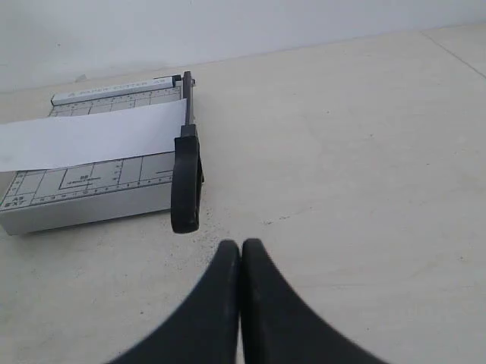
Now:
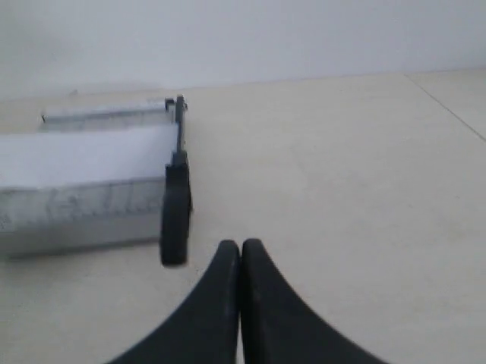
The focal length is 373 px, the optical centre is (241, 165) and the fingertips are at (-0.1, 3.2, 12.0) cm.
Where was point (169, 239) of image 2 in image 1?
[180, 207]
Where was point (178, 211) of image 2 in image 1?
[188, 180]
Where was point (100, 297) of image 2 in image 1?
[114, 266]
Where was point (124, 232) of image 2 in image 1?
[137, 204]
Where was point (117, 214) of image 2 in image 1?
[128, 187]
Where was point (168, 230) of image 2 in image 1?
[178, 198]
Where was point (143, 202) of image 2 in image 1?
[155, 175]
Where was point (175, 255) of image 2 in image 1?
[187, 223]
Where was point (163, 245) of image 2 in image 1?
[174, 213]
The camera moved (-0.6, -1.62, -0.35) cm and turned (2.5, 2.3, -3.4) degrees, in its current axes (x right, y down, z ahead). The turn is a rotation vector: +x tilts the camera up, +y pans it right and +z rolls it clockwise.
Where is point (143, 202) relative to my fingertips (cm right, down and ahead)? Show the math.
Same point in image 1: (155, 175)
Lens distortion: small
With the camera's turn undone = (155, 175) rotated by (-2.5, -2.3, 3.4) degrees = (138, 186)
Parallax in y = 186 - 202 = -16 px
Pixels from centre = 186 - 165 = 21 px
Depth = (focal length * move down - pixels from centre * move ahead) / parallax = (373 * (-1.62) - 21 * (-0.35)) / (-16) = (-604.26 - (-7.35)) / (-16) = -596.91 / (-16) = 37.3 cm
Right of the camera = (x - centre x) * depth / focal length = (143 - 241) * 37.3 / 373 = -9.8 cm
Down from the camera = (y - centre y) * depth / focal length = (202 - 165) * 37.3 / 373 = 3.7 cm
From the fingertips = (right, down, depth) - fingertips = (-9.8, 3.7, 37.3) - (-0.1, 3.2, 12.0) = (-9.7, 0.5, 25.3) cm
If I closed now, would that point be between the fingertips? no
